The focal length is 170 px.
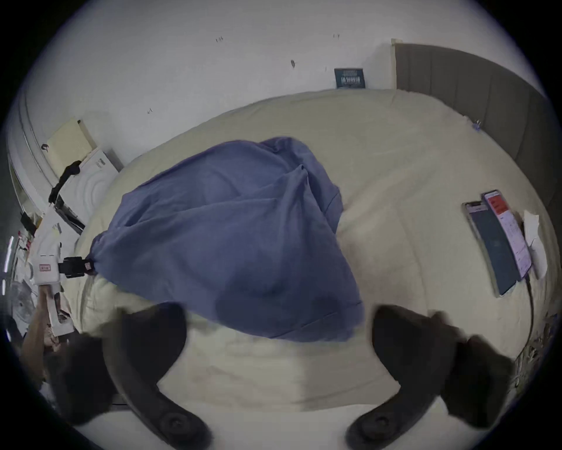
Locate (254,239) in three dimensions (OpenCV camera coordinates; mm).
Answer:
(-32, 17, 198)

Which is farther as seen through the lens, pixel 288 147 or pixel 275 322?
pixel 288 147

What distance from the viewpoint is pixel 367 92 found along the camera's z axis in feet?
1.633

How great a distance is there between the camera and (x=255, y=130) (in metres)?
0.406

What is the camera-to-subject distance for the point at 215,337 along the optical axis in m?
0.139

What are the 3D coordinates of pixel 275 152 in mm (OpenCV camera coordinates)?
(-9, -117, 251)

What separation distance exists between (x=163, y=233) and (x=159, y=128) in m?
1.129

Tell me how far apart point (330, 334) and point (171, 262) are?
0.226 meters

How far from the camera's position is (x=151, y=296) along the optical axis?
0.622 feet

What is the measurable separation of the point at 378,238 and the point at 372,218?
26mm

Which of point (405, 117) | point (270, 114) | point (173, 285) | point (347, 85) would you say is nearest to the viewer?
point (173, 285)

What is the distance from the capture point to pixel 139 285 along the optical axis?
19.7 centimetres

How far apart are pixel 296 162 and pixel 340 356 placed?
0.760 feet

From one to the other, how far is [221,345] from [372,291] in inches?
6.17

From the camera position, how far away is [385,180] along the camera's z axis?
19.9 centimetres

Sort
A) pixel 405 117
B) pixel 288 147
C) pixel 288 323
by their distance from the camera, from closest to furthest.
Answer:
pixel 288 323 → pixel 288 147 → pixel 405 117

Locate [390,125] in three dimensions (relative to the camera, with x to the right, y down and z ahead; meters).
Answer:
(0.247, -0.227, 0.280)

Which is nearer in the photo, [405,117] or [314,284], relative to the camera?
[314,284]

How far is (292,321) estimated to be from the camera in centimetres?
15.0

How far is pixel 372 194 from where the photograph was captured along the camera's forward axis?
19.1 cm

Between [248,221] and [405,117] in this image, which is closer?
[248,221]

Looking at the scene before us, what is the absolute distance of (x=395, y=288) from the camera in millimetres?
125

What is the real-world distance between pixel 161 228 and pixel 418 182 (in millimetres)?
407
